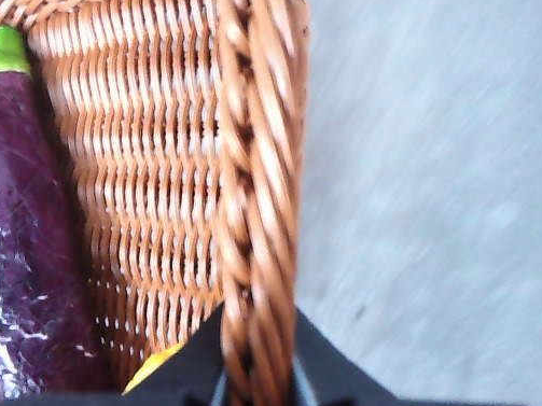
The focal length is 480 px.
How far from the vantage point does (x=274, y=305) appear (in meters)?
0.090

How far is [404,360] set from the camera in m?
0.244

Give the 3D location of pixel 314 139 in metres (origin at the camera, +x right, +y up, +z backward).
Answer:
(0.026, 0.039, -0.295)

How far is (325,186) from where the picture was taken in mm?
284

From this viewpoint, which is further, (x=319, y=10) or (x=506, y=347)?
(x=319, y=10)

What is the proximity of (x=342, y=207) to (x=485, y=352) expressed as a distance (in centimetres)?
10.2

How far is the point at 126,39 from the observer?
0.647ft

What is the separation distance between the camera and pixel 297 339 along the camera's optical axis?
0.099 metres

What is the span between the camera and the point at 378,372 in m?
0.249

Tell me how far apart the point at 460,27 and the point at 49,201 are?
224mm

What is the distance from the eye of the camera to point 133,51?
195 mm

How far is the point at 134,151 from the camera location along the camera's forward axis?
196 mm

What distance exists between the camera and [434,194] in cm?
25.3

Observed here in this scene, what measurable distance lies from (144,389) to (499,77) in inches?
9.37

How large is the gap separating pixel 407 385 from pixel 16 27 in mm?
252

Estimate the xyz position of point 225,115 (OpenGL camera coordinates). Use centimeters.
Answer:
(-0.9, 1.7, -9.3)

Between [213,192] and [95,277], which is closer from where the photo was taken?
[213,192]

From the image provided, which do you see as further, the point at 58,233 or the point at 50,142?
the point at 50,142

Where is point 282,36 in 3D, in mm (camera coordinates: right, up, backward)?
(2, 30, -88)

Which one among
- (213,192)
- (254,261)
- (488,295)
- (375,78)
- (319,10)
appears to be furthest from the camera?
(319,10)

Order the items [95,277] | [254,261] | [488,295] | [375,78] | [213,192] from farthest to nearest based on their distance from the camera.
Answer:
[375,78] > [488,295] > [95,277] > [213,192] > [254,261]

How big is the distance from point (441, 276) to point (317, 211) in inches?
3.03
